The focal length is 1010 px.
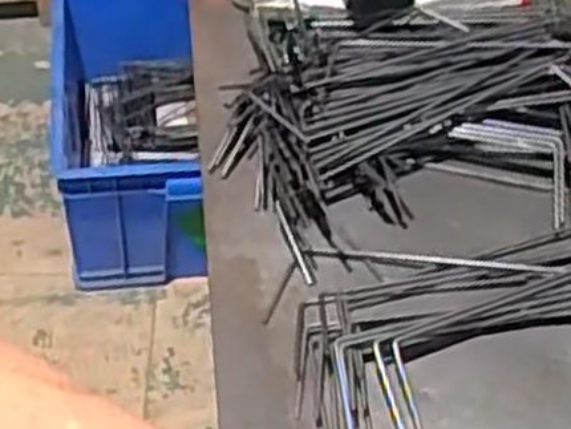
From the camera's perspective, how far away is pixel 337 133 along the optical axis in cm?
60.2

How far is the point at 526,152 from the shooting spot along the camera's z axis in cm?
61.1

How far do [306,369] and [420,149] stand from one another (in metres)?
0.173

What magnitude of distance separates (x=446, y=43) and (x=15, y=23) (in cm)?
151.3

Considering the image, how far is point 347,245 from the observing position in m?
0.570

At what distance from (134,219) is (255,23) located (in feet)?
2.495

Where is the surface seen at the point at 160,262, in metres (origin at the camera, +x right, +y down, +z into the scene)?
(-0.186, 0.071, 1.495)

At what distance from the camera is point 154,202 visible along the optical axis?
141.1 cm

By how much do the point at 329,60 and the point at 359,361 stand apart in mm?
220

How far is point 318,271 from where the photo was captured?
0.560m

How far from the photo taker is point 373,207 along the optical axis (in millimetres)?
597

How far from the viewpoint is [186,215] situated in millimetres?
1430

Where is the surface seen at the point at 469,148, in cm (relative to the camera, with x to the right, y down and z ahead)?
(11.1, -4.0, 61.5)

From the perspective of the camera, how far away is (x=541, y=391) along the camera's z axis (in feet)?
1.637

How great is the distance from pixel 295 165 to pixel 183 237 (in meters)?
0.911

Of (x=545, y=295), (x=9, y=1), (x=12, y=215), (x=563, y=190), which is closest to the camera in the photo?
(x=545, y=295)

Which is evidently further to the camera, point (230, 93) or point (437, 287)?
point (230, 93)

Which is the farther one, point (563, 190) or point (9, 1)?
point (9, 1)

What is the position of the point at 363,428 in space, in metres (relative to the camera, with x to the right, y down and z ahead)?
(0.037, 0.103, 0.483)

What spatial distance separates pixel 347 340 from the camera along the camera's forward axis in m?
0.513

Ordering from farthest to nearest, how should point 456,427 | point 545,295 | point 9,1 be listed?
point 9,1 → point 545,295 → point 456,427

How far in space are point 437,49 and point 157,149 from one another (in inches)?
40.97

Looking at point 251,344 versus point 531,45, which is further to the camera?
point 531,45
